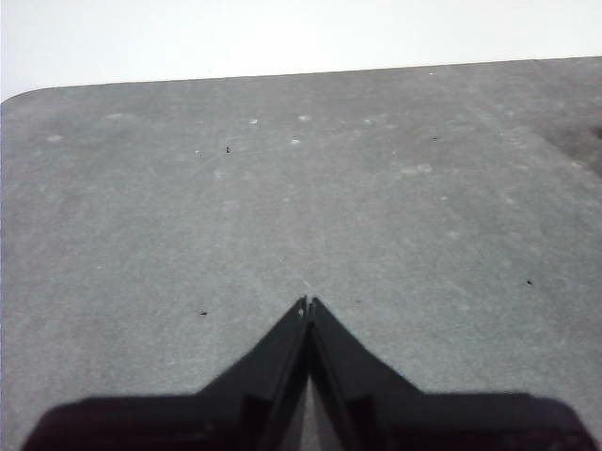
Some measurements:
| proximity winner the surface at (66, 143) vs the surface at (268, 34) | The surface at (66, 143). |
| the surface at (245, 345) distance from viewpoint | 25.2 cm. |
| the surface at (530, 292) or the surface at (487, 169) farther away | The surface at (487, 169). |
| the surface at (182, 125) depth value | 53.1 cm. |
